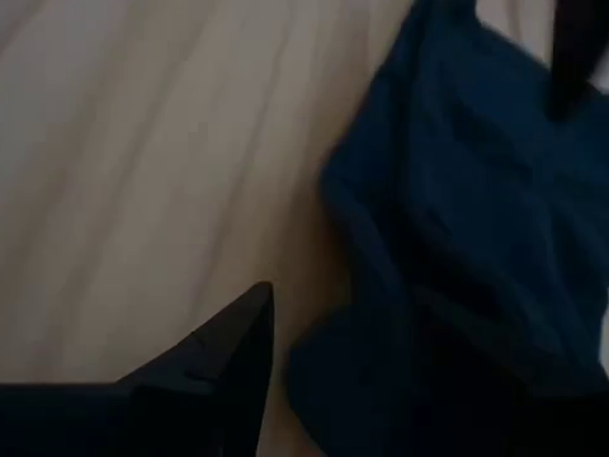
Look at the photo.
Which lies at the greater depth: the surface at (x=298, y=283) or the surface at (x=585, y=179)?
the surface at (x=585, y=179)
The surface at (x=298, y=283) and the surface at (x=317, y=292): distance (inches)?
about 0.3 inches
How far from the camera would you say the surface at (x=10, y=359) is (inches)?
about 4.6 inches
Verify: the surface at (x=349, y=36) has smaller depth from the camera than the surface at (x=118, y=69). Write 1 for yes and 0 for no.
0
